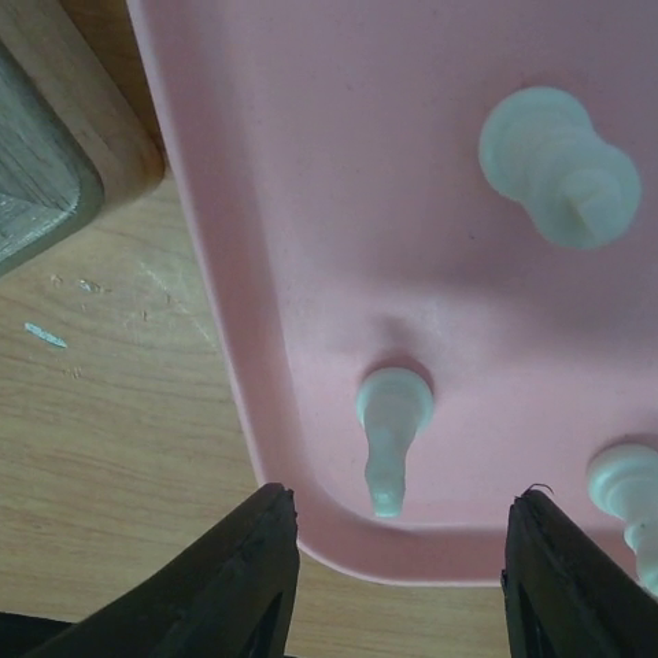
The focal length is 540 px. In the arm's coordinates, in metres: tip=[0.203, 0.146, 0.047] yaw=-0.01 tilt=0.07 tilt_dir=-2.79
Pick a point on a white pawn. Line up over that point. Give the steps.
White pawn: pixel (629, 476)
Going straight down, the gripper lands at: (409, 491)
Offset right in the image: about 0.050 m
Offset up in the image: about -0.013 m (measured parallel to the ground, though from here the point appears above the landing spot)
Image right, in the arm's axes = (cos(yaw), sin(yaw)) = (cos(-0.01), sin(-0.01)) = (1.000, -0.010)
Image up, in the arm's axes = (-sin(yaw), cos(yaw)) = (0.010, 1.000)
Move = offset right * image right + offset up * image up = 0.050 * (1.000, -0.010) + (-0.013) * (0.010, 1.000) = (0.050, -0.013) m
New position = tip + move = (0.203, 0.146) + (0.050, -0.013) = (0.253, 0.133) m
Distance to move = sqrt(0.050^2 + (-0.013)^2) = 0.052 m
Already lined up (within 0.02 m)? 0.052 >= 0.02, so no
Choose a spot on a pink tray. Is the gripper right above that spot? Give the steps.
Pink tray: pixel (359, 246)
Going straight down, the gripper lands at: (409, 491)
Offset right in the image: about -0.011 m
Offset up in the image: about 0.039 m
Image right, in the arm's axes = (cos(yaw), sin(yaw)) = (cos(-0.01), sin(-0.01)) = (1.000, -0.010)
Image up, in the arm's axes = (-sin(yaw), cos(yaw)) = (0.010, 1.000)
Move = offset right * image right + offset up * image up = -0.011 * (1.000, -0.010) + 0.039 * (0.010, 1.000) = (-0.011, 0.039) m
New position = tip + move = (0.203, 0.146) + (-0.011, 0.039) = (0.192, 0.185) m
Distance to move = sqrt((-0.011)^2 + 0.039^2) = 0.041 m
Lined up (within 0.02 m)? 0.041 >= 0.02, so no
